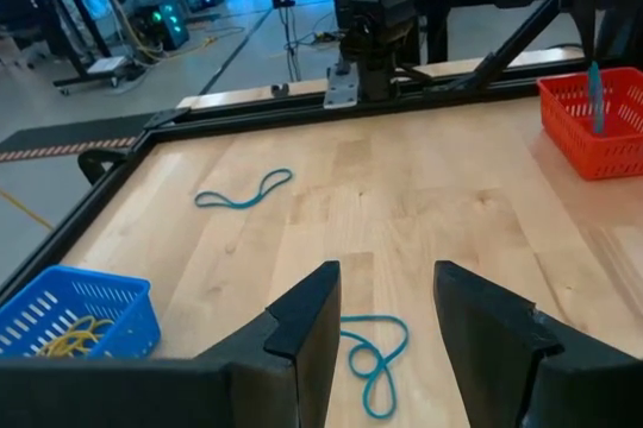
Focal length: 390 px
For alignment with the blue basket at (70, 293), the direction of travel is left.
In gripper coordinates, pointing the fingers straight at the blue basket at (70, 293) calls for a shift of 254mm to the left and 118mm down.
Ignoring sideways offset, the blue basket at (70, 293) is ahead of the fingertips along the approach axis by 190mm.
